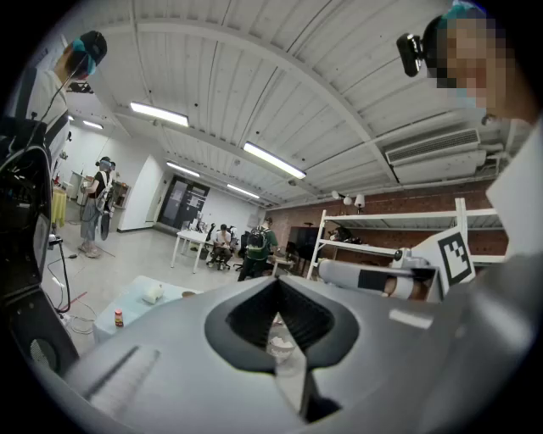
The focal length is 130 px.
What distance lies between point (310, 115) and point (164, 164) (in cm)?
492.7

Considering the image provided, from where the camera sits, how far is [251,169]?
3.399m

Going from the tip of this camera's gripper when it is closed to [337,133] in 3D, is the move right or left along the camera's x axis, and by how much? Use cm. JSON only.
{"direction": "right", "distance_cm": 90.4}

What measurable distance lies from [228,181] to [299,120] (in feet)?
10.957

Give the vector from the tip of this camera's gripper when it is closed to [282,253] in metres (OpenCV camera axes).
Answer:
(0.258, 1.023, 3.440)

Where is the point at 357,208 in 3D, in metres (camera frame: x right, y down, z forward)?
(1.764, -0.133, 2.378)

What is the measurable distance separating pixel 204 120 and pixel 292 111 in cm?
159.7

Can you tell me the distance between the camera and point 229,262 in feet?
12.897

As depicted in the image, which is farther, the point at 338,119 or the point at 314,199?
the point at 314,199

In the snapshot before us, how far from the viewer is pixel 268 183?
4027 millimetres

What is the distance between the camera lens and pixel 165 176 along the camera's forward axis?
13.467 feet

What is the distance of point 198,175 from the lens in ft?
11.910

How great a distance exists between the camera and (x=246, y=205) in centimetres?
563.5

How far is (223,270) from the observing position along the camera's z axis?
310.6 cm

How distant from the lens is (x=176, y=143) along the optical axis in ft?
9.020

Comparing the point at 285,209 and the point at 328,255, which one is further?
the point at 285,209

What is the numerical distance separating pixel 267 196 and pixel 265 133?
121.12 inches

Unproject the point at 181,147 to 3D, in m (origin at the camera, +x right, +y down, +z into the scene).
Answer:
(-2.626, -1.940, 2.961)

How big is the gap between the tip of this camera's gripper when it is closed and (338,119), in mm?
1934

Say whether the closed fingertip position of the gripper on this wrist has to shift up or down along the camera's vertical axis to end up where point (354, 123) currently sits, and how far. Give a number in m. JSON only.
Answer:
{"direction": "up", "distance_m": 1.084}

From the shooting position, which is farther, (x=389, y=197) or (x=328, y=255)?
(x=328, y=255)

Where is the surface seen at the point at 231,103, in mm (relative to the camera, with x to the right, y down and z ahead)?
(-599, -1615, 1452)

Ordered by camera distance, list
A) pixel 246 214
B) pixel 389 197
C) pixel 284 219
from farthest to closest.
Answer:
1. pixel 246 214
2. pixel 284 219
3. pixel 389 197

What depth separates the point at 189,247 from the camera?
3.860 metres

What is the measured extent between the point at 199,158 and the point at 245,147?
8.189 ft

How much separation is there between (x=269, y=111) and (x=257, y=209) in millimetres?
4527

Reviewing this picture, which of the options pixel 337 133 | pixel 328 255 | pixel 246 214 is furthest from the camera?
pixel 246 214
